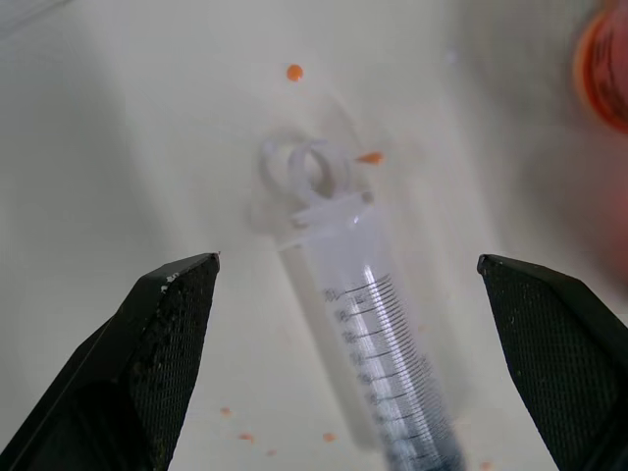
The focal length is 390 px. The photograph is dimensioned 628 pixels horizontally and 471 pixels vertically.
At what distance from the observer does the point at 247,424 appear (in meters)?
0.192

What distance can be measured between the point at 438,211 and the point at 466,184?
0.70 inches

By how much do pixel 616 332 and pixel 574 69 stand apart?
0.161m

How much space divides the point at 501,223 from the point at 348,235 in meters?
0.079

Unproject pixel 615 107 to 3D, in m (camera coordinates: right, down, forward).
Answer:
(0.131, -0.056, 0.164)

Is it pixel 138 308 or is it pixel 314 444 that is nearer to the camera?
pixel 138 308

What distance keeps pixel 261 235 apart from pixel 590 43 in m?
0.172

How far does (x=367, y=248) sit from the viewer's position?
0.512 ft

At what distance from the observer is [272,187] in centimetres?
18.0

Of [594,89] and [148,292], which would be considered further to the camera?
[594,89]

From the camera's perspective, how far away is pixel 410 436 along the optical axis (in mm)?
163

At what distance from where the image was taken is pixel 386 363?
160mm

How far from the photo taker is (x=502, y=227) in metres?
0.181

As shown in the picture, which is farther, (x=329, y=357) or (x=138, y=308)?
(x=329, y=357)

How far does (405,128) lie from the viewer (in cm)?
17.6

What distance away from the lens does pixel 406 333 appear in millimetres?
163

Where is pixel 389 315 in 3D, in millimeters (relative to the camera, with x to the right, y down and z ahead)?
(32, 32, 159)

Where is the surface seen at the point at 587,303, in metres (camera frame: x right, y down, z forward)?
(0.050, 0.012, 0.070)

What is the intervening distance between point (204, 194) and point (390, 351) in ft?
0.356

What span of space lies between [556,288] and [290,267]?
0.124 m

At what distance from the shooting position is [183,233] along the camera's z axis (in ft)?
0.602
